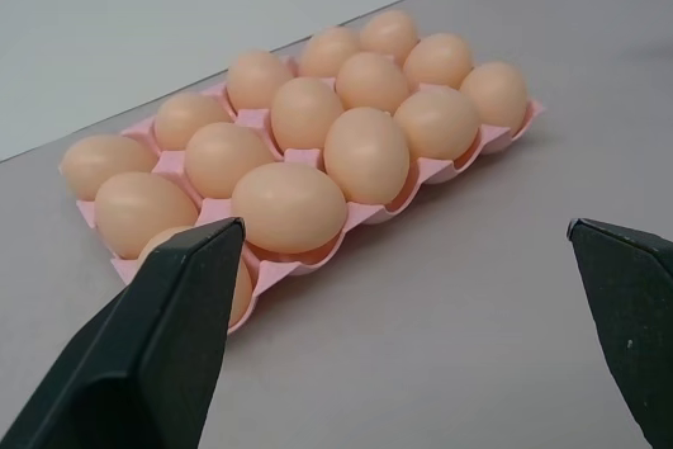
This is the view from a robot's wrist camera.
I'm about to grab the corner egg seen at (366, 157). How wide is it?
0.038 meters.
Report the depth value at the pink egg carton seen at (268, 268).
0.197 meters.
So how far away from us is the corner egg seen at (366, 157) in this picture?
0.213 meters.
